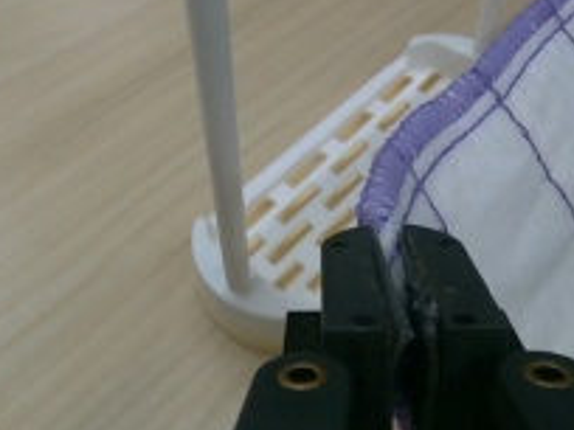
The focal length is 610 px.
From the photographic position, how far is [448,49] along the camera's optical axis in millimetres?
263

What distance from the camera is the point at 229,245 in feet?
0.560

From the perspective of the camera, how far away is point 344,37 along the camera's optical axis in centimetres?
31.5

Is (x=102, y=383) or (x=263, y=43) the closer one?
(x=102, y=383)

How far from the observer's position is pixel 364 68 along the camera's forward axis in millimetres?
299

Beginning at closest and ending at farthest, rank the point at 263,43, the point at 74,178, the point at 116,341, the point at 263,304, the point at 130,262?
the point at 263,304, the point at 116,341, the point at 130,262, the point at 74,178, the point at 263,43

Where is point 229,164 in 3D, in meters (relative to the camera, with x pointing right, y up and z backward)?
(-0.013, 0.012, -0.147)

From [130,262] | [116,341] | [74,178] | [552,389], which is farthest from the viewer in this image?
[74,178]

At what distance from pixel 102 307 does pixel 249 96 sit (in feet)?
0.395

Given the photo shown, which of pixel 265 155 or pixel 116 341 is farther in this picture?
pixel 265 155

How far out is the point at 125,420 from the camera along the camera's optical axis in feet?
0.621

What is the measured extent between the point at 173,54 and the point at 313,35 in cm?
7.1

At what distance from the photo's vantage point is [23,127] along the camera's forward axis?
0.901ft

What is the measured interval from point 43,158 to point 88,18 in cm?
10.3

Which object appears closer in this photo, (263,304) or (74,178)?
(263,304)

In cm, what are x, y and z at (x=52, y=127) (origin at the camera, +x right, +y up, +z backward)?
(-10.1, 3.8, -27.4)

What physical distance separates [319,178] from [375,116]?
4.3 centimetres

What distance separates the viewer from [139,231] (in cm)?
23.6

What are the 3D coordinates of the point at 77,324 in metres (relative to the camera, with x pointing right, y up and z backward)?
(-0.070, -0.037, -0.211)

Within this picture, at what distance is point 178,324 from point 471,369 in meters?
0.148

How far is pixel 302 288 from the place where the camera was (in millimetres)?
202

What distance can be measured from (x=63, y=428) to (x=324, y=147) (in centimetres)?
13.6

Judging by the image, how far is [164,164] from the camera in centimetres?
25.9
